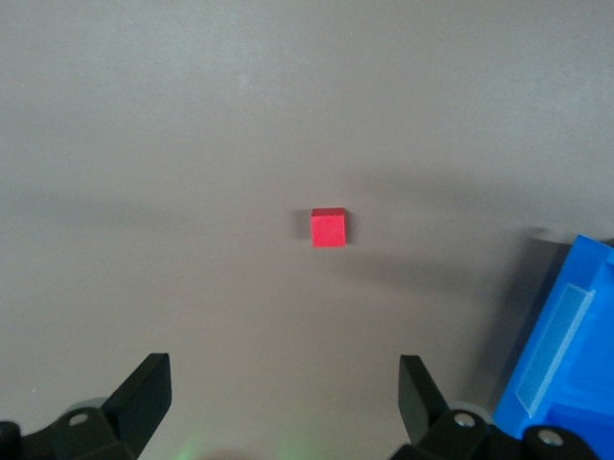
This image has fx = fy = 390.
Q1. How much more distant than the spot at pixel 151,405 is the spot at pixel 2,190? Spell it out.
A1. three hundred twenty-nine millimetres

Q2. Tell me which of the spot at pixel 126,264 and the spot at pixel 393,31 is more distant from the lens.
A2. the spot at pixel 126,264

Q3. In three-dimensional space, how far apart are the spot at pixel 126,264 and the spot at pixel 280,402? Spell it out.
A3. two hundred sixty-eight millimetres

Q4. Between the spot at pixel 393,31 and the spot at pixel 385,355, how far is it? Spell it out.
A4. three hundred sixty-seven millimetres

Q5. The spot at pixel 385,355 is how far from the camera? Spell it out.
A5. four hundred eighty-three millimetres

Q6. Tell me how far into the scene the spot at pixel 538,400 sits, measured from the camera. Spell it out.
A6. three hundred ninety-nine millimetres

